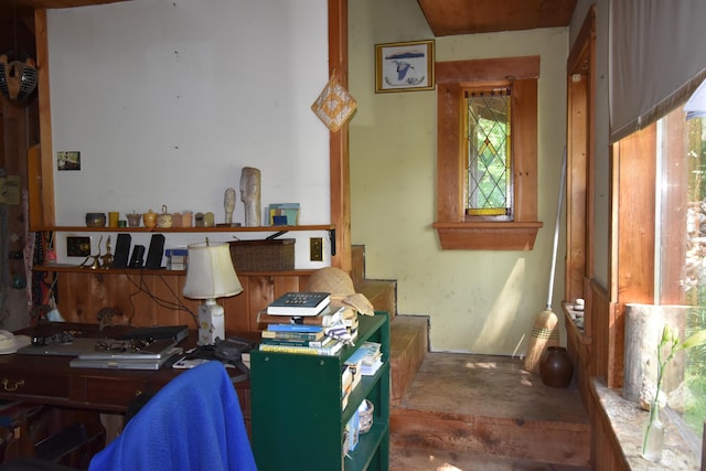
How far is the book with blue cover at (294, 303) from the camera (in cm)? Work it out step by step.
Endpoints: (269, 304), (328, 304)
Actual span ≈ 19.5 cm
Span in the image = 328 − 269 = 59 px
Focal length ≈ 540 px
Distance = focal length × actual span / span in the image = 540 × 19.5 / 59 = 178.5 cm
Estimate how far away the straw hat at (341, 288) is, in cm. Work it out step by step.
Endpoints: (309, 278), (374, 311)
Actual span ≈ 29.0 cm
Span in the image = √((374 − 309)² + (311 − 278)²) = 73 px
Distance = focal length × actual span / span in the image = 540 × 29.0 / 73 = 214.5 cm
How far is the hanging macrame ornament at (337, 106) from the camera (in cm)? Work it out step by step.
Endpoints: (321, 90), (348, 120)
Actual span ≈ 19.1 cm
Span in the image = √((348 − 321)² + (120 − 90)²) = 40 px
Distance = focal length × actual span / span in the image = 540 × 19.1 / 40 = 257.9 cm
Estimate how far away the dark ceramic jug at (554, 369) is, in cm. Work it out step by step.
Endpoints: (556, 346), (556, 388)
Actual span ≈ 25.4 cm
Span in the image = 388 − 346 = 42 px
Distance = focal length × actual span / span in the image = 540 × 25.4 / 42 = 326.6 cm
